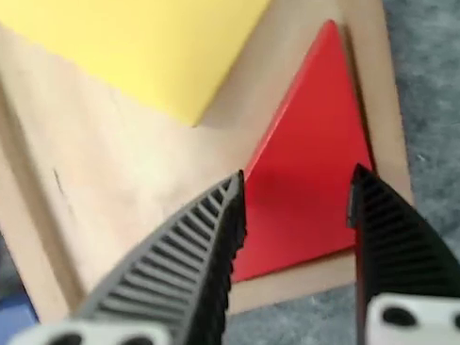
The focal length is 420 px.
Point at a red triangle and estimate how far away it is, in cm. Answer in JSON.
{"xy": [303, 177], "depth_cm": 13.0}
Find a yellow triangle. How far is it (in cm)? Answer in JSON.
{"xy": [166, 27], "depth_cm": 11.8}
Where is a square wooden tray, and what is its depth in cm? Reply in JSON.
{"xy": [359, 18], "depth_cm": 12.2}
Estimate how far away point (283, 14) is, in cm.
12.6
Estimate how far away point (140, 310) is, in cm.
7.8
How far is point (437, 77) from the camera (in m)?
0.135
